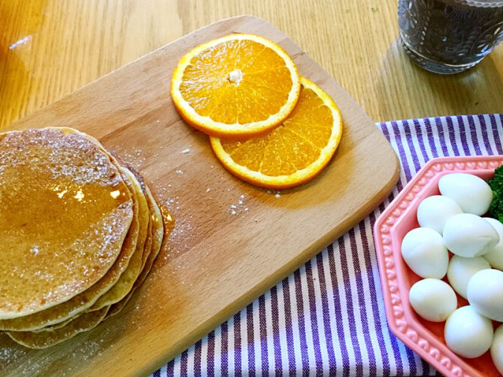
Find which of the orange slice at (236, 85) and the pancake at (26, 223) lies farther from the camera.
The orange slice.
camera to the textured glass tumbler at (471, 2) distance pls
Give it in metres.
0.447 m.
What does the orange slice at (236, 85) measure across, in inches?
3.0 in.
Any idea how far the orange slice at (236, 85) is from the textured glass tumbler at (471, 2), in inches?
5.6 in.
